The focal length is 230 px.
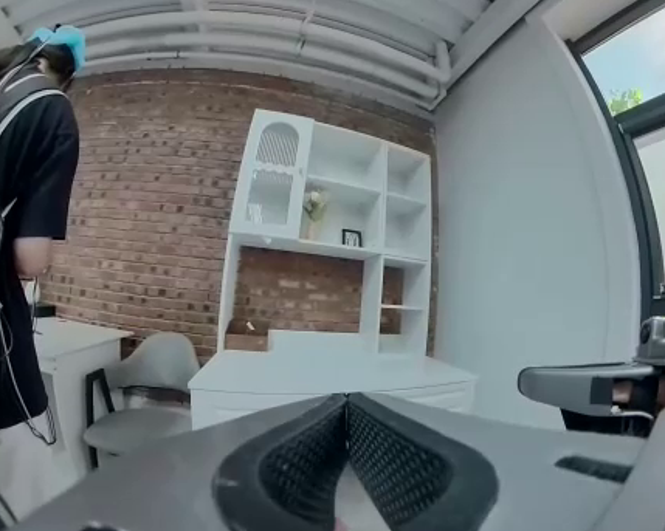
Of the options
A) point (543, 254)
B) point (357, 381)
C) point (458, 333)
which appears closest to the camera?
point (357, 381)

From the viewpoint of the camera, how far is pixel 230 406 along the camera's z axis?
57.1 cm

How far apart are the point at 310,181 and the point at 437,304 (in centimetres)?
119.1

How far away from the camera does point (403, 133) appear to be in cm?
169.5

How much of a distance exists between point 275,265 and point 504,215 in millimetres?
1359

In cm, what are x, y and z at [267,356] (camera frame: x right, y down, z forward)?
(-28.1, 38.9, 94.1)

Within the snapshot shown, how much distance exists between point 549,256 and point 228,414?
1486 mm

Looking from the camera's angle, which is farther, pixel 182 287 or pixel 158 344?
pixel 182 287

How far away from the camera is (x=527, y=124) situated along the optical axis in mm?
1012

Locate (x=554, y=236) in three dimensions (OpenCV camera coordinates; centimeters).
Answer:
(108.2, -16.2, 88.3)

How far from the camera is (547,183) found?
3.013ft

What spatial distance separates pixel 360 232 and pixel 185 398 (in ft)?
4.56

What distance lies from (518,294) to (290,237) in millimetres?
1199

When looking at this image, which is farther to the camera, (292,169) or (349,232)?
(349,232)

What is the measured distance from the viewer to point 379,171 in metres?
1.25

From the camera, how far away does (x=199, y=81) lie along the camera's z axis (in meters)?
1.32

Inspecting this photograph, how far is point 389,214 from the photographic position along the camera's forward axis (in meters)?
1.45

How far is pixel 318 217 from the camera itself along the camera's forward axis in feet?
3.99

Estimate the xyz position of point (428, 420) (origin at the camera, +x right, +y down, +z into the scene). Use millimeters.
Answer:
(36, 59, 74)

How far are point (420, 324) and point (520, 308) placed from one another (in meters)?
0.55

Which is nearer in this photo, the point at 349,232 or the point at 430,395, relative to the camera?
the point at 430,395

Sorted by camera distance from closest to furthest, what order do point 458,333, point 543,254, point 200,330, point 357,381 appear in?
1. point 357,381
2. point 543,254
3. point 200,330
4. point 458,333

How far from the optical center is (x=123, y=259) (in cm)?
110.3
